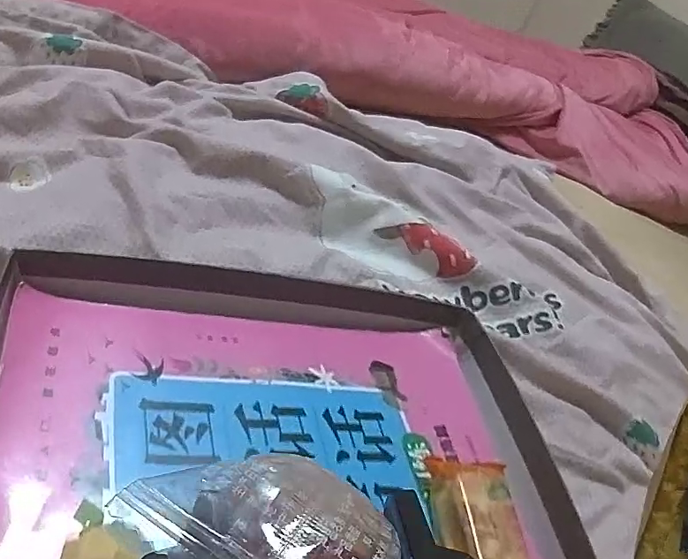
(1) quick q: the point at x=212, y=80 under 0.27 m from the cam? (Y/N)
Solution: N
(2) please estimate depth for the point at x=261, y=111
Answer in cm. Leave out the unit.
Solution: 53.0
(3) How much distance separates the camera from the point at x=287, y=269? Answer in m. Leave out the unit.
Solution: 0.372
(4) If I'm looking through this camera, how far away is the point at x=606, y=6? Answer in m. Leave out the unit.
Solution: 2.176
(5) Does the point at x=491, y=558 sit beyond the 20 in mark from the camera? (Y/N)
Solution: N
